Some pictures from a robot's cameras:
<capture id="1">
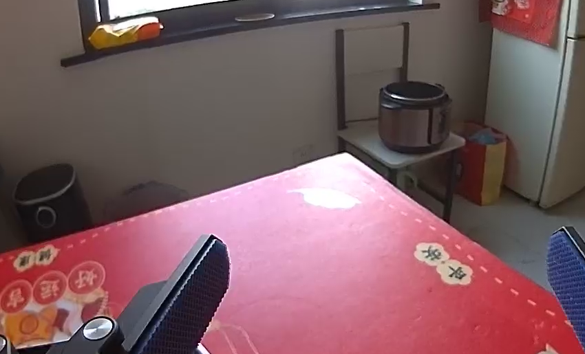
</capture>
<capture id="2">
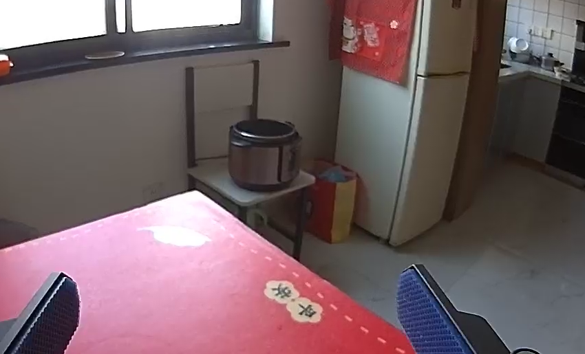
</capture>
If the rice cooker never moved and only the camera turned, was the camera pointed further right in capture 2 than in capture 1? yes
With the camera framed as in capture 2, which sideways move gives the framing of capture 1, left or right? left
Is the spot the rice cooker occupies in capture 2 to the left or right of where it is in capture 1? left
